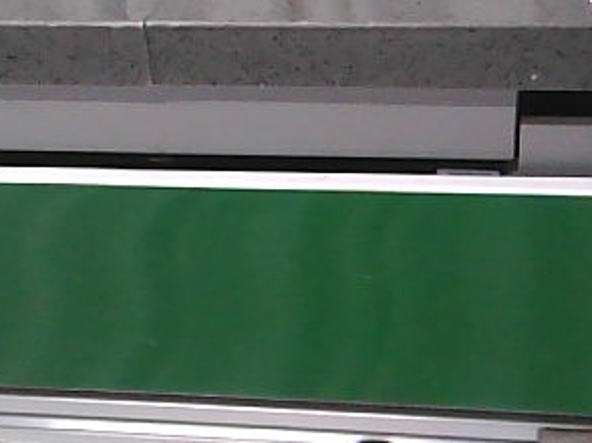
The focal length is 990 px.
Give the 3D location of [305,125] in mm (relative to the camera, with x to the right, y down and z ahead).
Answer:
(6, -59, 615)

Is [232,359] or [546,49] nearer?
[232,359]

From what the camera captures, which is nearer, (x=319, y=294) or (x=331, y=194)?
(x=319, y=294)

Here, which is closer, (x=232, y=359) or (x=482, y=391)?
(x=482, y=391)

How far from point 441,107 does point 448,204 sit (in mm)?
194

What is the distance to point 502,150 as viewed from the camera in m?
0.603

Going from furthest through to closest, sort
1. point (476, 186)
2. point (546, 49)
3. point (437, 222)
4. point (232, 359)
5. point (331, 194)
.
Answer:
point (476, 186) > point (546, 49) > point (331, 194) > point (437, 222) > point (232, 359)

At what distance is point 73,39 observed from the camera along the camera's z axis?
1.981 ft

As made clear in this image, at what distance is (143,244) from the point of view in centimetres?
39.5

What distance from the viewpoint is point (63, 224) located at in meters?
0.415

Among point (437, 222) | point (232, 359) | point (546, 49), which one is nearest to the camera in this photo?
point (232, 359)

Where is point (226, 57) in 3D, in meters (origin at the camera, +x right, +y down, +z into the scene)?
(-0.041, -0.097, 0.592)

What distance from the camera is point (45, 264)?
0.384 metres

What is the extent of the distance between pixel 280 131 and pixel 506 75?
0.471 feet

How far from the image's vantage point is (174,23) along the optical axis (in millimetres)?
592

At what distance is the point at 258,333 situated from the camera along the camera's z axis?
1.098 ft

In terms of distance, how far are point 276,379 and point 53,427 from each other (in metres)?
0.074

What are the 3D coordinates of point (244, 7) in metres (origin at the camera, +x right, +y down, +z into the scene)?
(-0.031, -0.132, 0.618)

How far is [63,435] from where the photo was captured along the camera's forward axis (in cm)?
31.6

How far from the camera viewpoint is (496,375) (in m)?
0.305

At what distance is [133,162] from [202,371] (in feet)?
1.157

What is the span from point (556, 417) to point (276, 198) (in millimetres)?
175

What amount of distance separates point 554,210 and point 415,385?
13.2 centimetres
